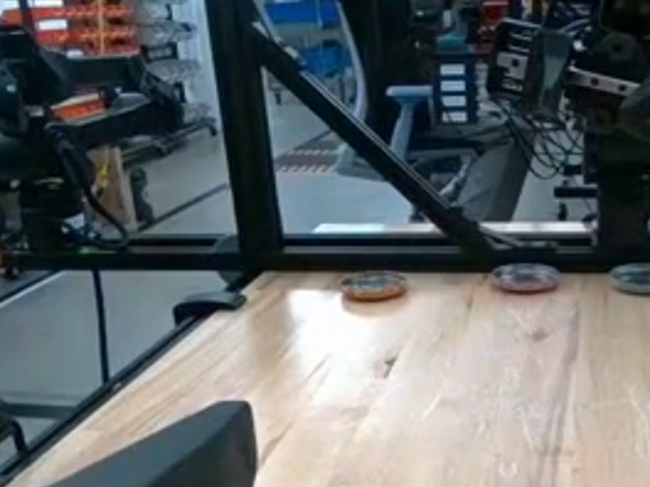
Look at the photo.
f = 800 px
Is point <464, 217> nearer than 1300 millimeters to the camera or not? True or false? True
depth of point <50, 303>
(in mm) Approximately 3153 millimeters
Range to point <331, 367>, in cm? Approximately 58.4 centimeters
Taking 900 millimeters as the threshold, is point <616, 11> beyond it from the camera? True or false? False
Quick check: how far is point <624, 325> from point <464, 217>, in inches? Approximately 8.4 inches
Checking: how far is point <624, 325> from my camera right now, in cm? Approximately 59.1 centimeters
